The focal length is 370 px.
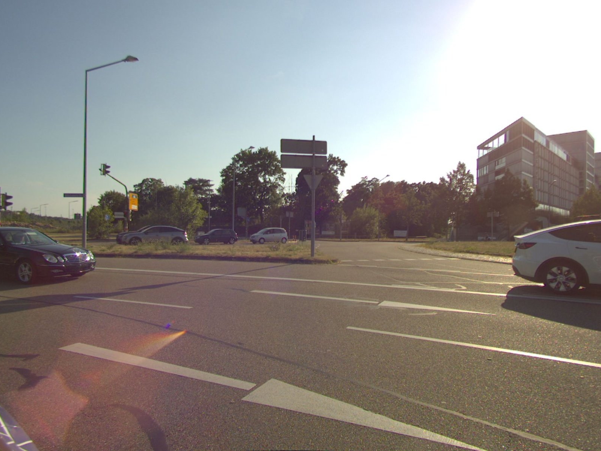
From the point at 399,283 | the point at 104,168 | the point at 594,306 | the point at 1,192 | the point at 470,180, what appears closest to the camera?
the point at 594,306

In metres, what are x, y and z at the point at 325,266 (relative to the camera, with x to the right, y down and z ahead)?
(0.98, 1.54, 14.49)

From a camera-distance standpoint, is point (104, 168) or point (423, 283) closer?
point (423, 283)

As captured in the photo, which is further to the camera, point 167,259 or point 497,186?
point 497,186

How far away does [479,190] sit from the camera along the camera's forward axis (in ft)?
212

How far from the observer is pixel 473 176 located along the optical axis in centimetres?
6417

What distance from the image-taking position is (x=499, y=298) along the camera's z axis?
814 cm

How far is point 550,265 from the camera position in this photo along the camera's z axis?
8.25 m

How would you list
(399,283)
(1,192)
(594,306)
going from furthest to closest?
(1,192), (399,283), (594,306)

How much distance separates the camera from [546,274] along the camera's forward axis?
27.5 feet

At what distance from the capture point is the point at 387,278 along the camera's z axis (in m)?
11.3

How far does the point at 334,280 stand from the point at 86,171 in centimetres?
1599

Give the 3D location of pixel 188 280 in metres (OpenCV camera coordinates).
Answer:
(-3.26, 1.56, 10.82)

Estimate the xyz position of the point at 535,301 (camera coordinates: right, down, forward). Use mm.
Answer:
(5110, 1600, 8298)

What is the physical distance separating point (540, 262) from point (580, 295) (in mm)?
1159

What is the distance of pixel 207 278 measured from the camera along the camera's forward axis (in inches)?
444

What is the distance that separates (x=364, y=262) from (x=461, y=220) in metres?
51.7

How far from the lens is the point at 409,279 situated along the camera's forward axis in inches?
435

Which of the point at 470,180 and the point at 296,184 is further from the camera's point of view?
the point at 296,184

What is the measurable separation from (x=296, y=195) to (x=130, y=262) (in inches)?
2402

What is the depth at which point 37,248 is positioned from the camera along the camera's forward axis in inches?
413

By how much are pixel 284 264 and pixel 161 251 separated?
8.24m

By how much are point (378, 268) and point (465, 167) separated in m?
58.4
